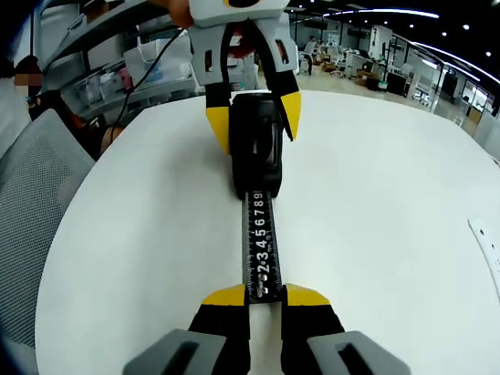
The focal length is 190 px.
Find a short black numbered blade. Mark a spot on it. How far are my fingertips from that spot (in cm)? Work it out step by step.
Where the fingertips would meet: pixel (274, 283), depth ≈ 12.5 cm
Short black numbered blade: pixel (260, 245), depth ≈ 13.4 cm
Forward = object depth - fingertip depth = 13.4 - 12.5 = 0.9 cm
Right of the fingertips ≈ -1.0 cm
Down from the fingertips ≈ -2.6 cm
Distance = sqrt(forward^2 + right^2 + down^2) = sqrt(0.9^2 + (-1.0)^2 + (-2.6)^2) = 2.9 cm
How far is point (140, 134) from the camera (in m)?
0.292
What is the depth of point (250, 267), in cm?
12.3
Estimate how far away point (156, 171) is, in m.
0.216
